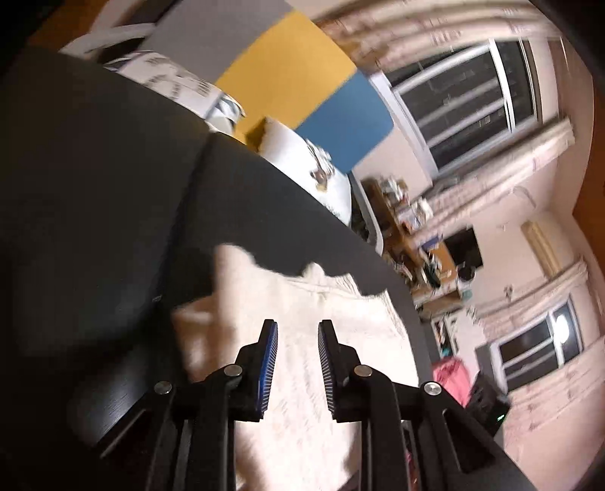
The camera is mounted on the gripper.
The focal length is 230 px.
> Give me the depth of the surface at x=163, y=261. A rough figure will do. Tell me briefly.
It's roughly 191 millimeters from the lens.
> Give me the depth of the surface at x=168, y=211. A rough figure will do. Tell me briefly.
It's roughly 218 millimeters from the lens.
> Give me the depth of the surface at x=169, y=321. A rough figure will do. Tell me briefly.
It's roughly 171 millimeters from the lens.
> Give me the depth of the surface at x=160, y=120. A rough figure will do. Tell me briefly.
It's roughly 255 millimeters from the lens.
